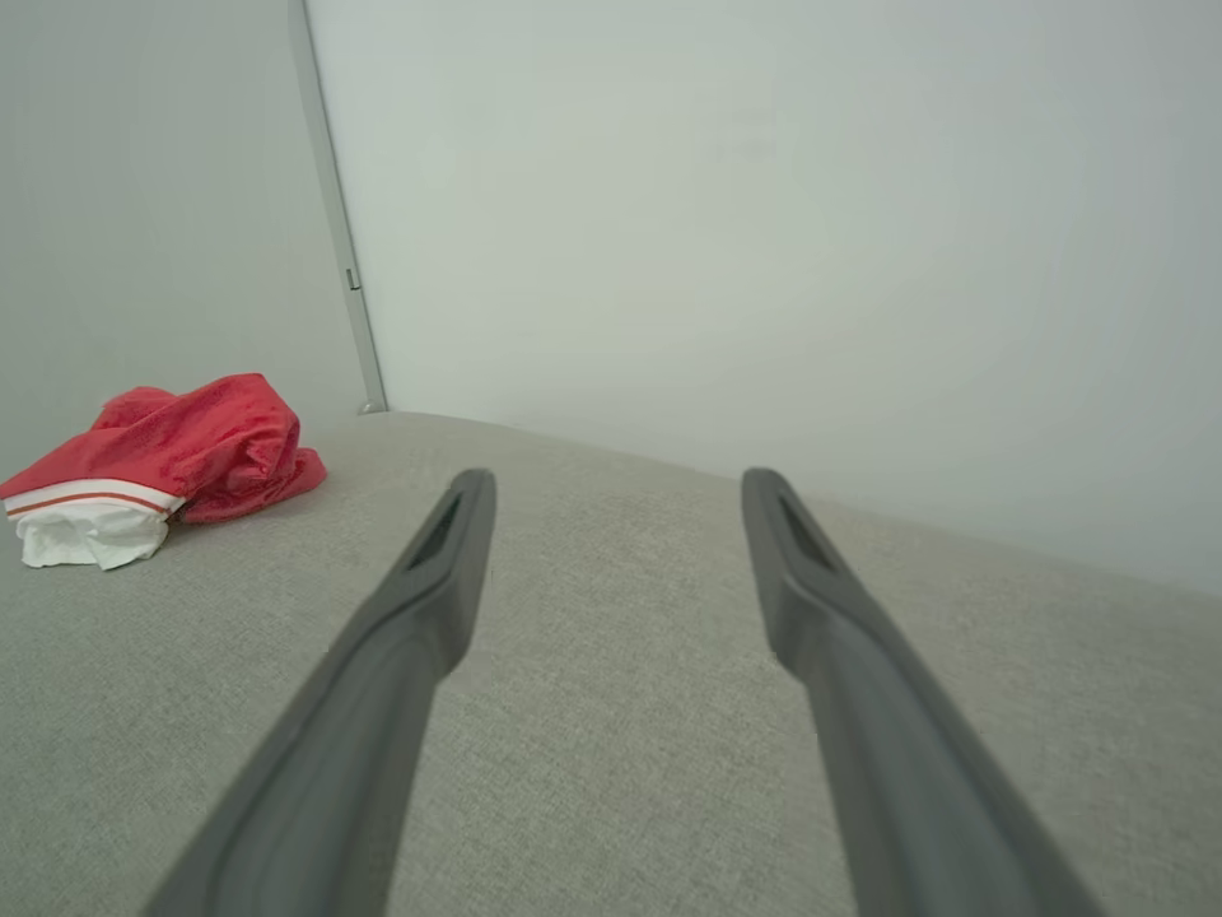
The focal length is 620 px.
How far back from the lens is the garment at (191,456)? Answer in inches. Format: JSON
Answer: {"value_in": 16.8}
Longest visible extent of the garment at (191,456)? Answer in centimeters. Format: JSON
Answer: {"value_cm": 21.6}
